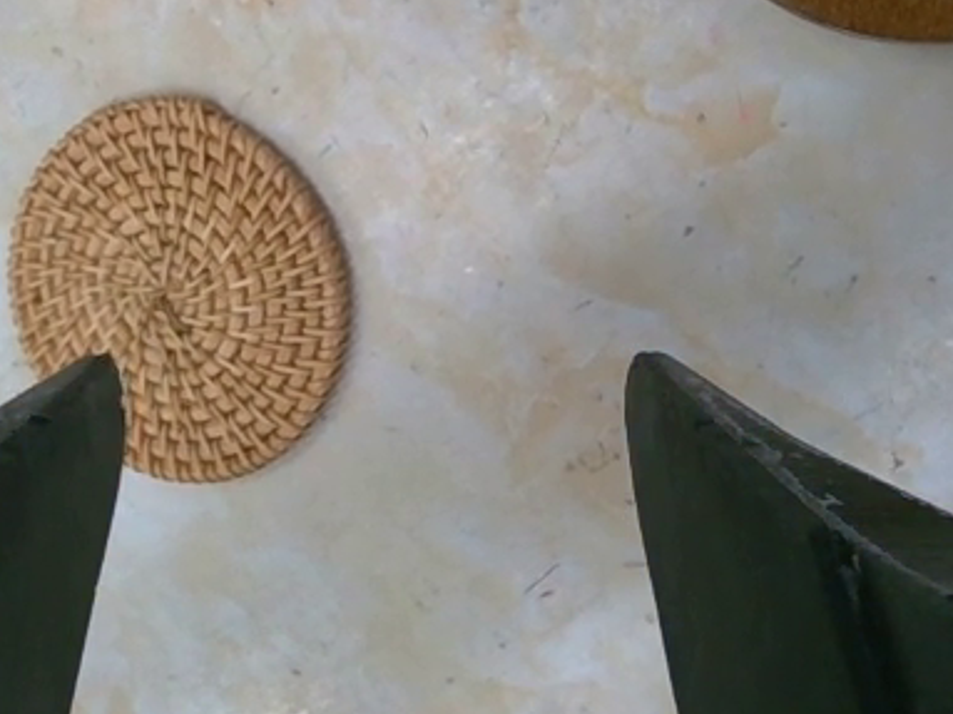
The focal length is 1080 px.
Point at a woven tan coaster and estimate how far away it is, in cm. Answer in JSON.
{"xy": [177, 272], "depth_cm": 27.3}
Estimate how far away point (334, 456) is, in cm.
27.1
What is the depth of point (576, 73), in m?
0.24
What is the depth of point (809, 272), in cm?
22.5
